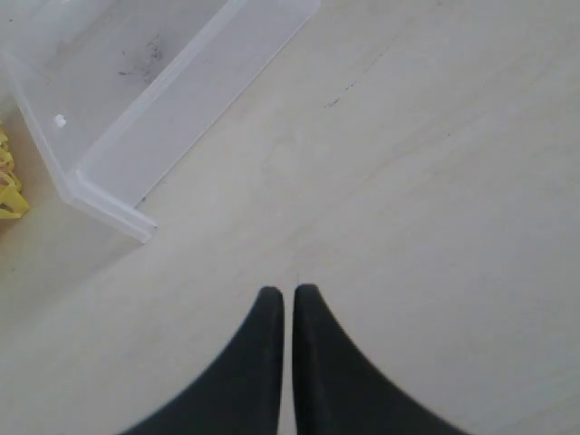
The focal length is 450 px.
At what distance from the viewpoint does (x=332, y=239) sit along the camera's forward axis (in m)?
0.25

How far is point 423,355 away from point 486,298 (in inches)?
1.46

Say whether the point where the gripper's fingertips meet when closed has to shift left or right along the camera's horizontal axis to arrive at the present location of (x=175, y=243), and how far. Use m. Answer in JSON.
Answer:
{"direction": "left", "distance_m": 0.079}

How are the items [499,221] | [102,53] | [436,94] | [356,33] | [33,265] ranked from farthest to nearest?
[102,53] → [33,265] → [356,33] → [436,94] → [499,221]

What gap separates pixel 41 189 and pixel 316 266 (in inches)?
13.08

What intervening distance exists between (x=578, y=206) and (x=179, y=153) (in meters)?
0.27

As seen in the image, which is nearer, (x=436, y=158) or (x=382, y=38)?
(x=436, y=158)

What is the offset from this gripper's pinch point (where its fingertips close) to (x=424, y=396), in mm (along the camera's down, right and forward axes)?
(52, 58, 71)

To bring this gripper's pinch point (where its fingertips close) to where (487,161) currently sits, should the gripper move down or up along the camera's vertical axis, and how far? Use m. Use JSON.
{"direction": "up", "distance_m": 0.050}

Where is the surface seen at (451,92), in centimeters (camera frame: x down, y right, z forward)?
(-6.0, 9.2, 25.4)

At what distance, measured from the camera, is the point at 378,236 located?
0.24m

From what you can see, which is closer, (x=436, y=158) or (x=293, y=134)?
(x=436, y=158)

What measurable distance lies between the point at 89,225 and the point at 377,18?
0.917 ft

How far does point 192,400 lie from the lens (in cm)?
6.8

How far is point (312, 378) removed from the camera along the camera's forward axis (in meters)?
0.08

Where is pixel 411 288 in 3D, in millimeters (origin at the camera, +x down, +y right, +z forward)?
(43, 59, 214)

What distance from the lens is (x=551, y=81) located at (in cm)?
22.8

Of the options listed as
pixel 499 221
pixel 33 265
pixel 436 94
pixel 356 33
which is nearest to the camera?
pixel 499 221

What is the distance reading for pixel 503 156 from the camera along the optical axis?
8.74 inches

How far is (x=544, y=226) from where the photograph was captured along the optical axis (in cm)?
19.8

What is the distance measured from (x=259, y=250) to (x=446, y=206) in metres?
0.11

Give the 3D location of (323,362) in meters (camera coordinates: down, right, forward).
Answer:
(0.029, 0.006, 0.080)

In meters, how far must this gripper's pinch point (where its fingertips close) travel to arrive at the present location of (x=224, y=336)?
0.15

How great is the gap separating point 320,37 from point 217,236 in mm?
167

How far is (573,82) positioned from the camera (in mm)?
221

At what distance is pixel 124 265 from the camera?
33.0 cm

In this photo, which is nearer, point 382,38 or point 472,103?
point 472,103
